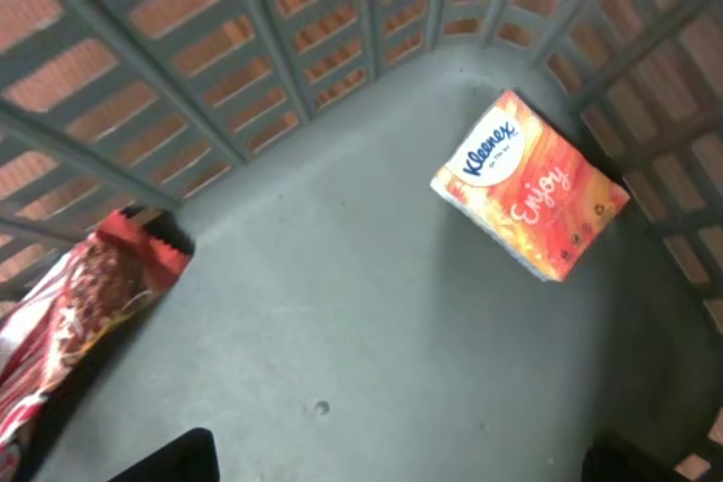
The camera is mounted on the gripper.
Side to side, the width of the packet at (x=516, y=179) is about 7.1cm.
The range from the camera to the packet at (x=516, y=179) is 21.8cm.
